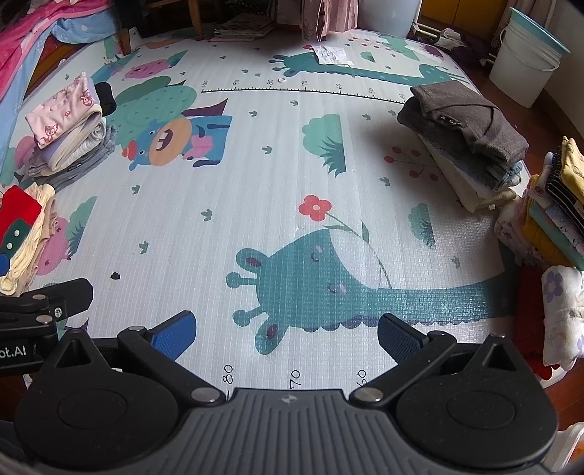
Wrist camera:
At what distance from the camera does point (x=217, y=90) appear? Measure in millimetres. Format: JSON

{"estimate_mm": 705}

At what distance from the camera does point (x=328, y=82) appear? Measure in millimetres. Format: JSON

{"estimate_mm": 736}

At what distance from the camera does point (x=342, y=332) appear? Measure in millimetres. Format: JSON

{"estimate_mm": 407}

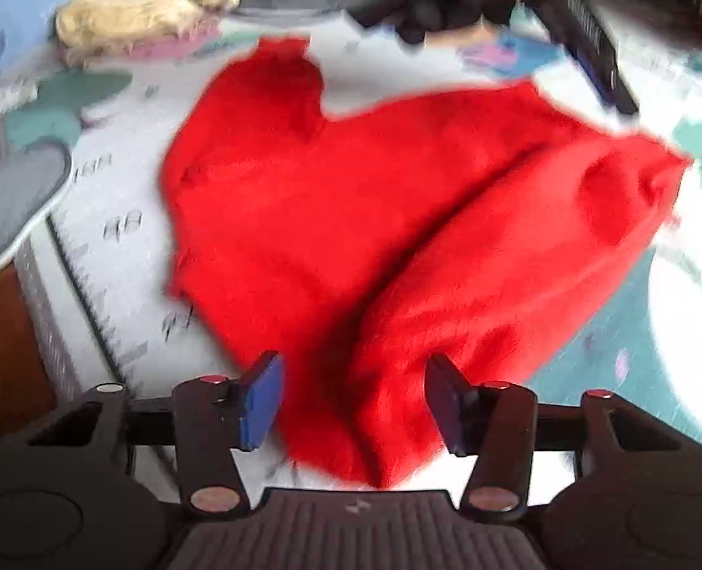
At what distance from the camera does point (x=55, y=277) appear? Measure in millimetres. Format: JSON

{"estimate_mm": 257}

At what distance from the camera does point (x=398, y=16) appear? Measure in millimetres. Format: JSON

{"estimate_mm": 266}

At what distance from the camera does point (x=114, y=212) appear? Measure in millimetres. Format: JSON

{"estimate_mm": 300}

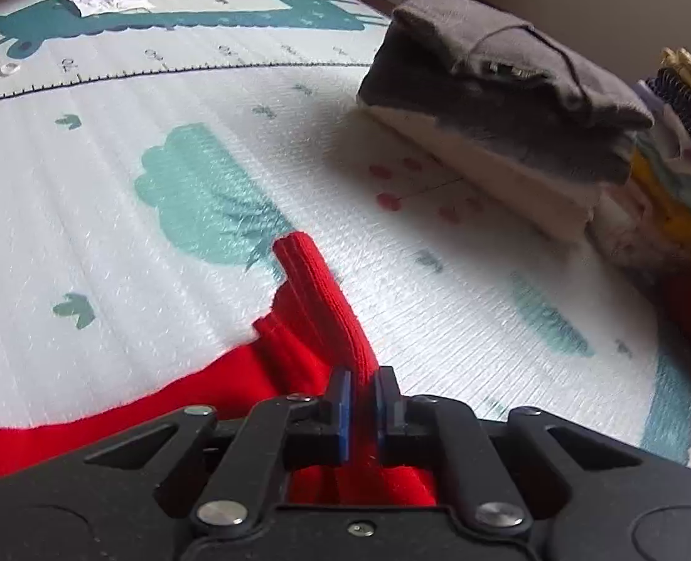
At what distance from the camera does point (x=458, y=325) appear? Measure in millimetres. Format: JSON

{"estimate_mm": 331}

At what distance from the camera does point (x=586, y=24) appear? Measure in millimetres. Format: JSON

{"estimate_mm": 1086}

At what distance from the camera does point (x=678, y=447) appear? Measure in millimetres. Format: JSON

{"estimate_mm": 326}

